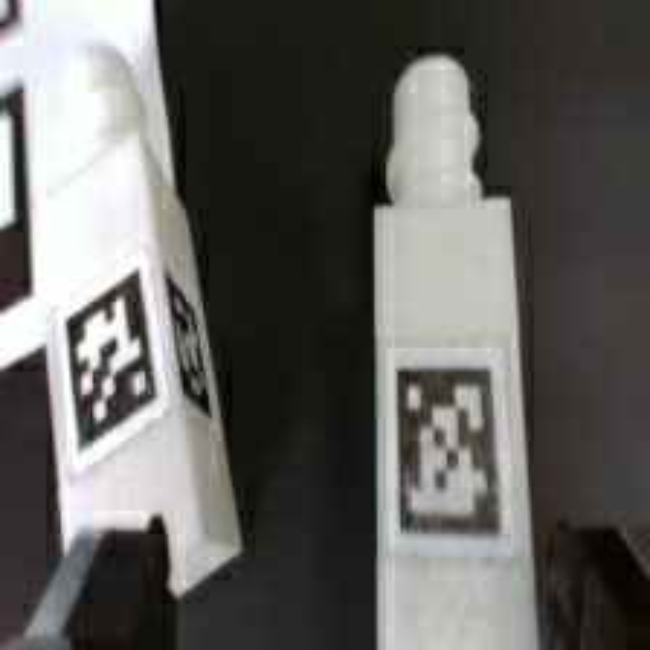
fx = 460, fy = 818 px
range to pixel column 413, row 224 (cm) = 10.3
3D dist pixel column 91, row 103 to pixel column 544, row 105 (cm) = 13.0
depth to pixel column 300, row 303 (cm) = 13.6
